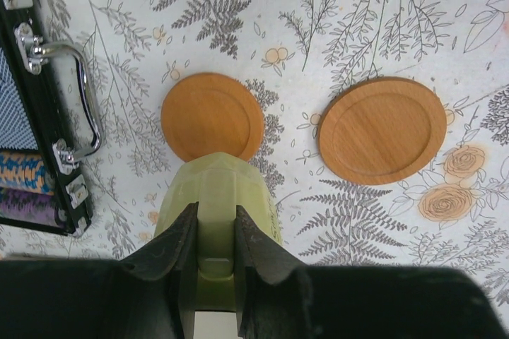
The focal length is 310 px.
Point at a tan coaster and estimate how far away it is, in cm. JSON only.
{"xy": [211, 114], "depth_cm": 25.6}
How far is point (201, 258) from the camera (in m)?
0.118
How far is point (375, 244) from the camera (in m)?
0.296
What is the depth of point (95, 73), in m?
0.265
